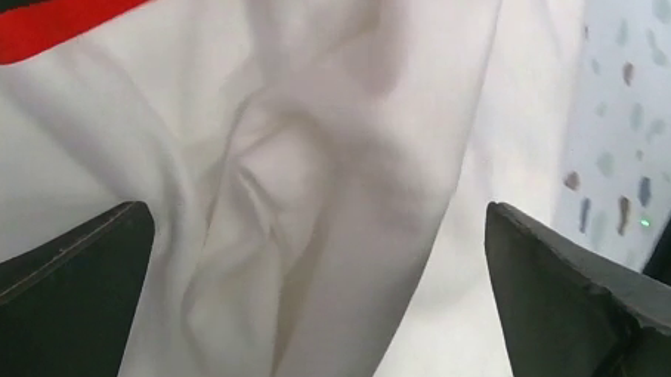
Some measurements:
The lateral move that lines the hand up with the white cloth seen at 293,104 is 0.7cm to the left.
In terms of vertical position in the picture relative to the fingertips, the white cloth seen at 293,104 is further up.
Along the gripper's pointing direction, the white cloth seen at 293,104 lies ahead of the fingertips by 3.3cm.
